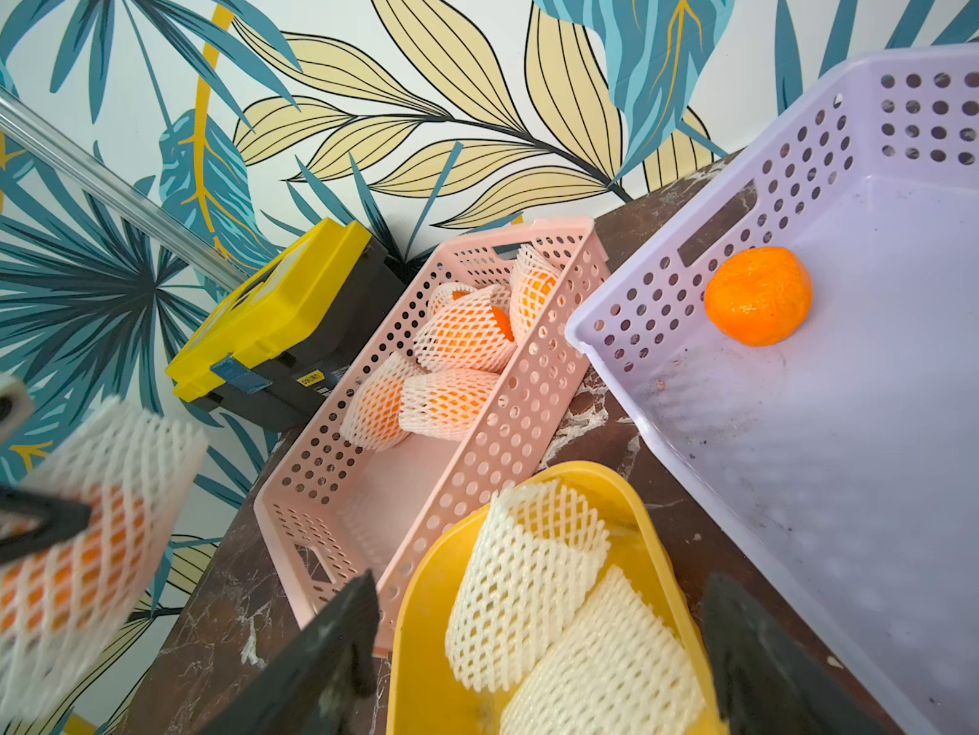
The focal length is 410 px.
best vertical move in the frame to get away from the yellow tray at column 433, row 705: up
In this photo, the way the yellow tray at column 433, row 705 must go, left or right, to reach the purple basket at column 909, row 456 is right.
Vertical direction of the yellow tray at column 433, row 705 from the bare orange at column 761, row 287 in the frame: down
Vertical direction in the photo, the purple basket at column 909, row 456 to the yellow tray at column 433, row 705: down.
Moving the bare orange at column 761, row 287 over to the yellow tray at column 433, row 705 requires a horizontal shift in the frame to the left.
